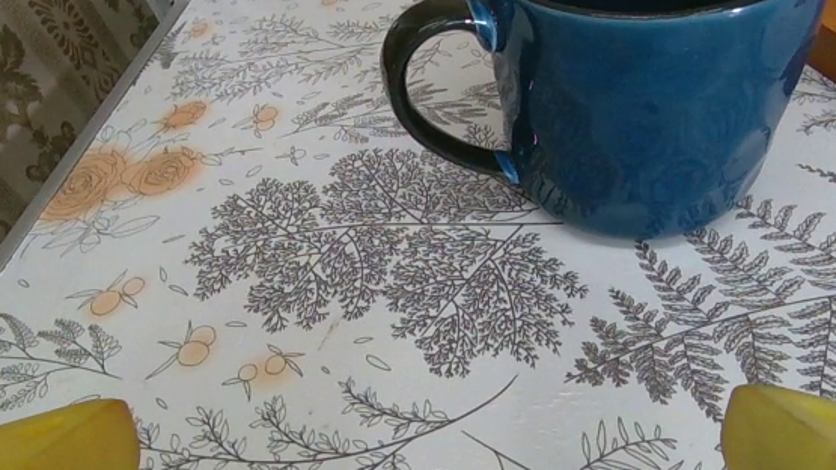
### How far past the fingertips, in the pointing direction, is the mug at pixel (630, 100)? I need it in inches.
2.7 in

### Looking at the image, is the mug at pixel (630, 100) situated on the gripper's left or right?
right

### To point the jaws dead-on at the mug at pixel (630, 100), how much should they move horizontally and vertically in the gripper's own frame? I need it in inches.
1.9 in right, 1.3 in up

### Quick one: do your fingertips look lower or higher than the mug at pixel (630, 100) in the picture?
lower

